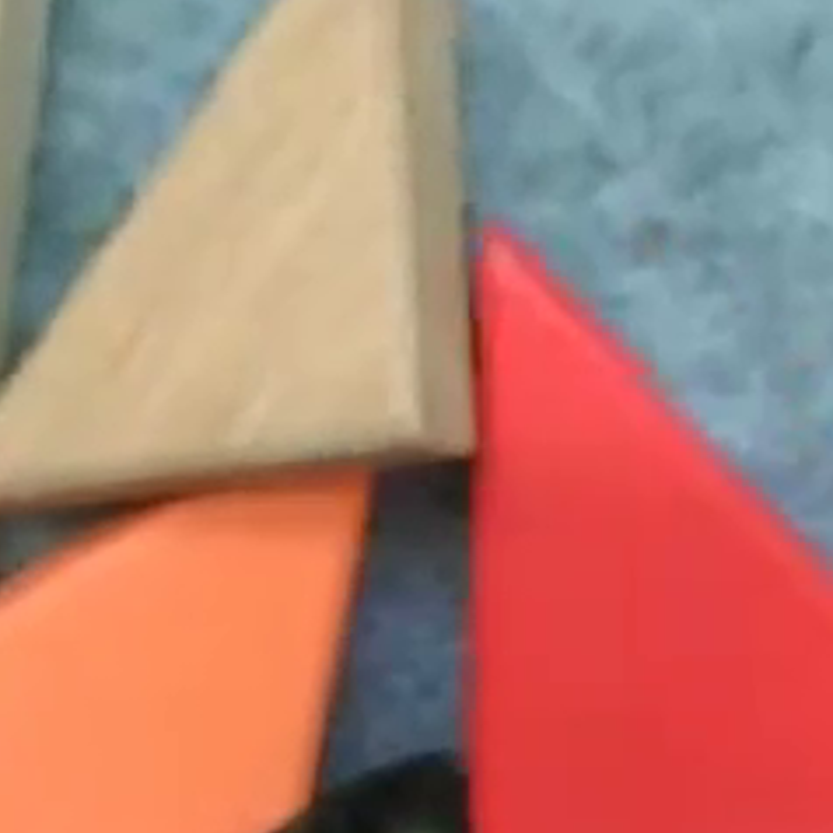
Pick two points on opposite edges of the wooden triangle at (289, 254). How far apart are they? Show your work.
Real size ≈ 2.1 cm
Endpoints: (160, 163), (471, 383)
Size in the image = √((471 − 160)² + (383 − 163)²) = 381 px
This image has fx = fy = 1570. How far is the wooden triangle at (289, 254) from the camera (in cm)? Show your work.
Distance from the camera = focal length × real size ÷ size in the image = 1570 × 2.1 ÷ 381 = 8.7 cm
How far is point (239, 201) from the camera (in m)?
0.09
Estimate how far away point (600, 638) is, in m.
0.10
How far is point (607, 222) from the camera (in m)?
0.10
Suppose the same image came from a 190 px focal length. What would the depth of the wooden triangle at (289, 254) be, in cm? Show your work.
Distance from the camera = focal length × real size ÷ size in the image = 190 × 2.1 ÷ 381 = 1.0 cm
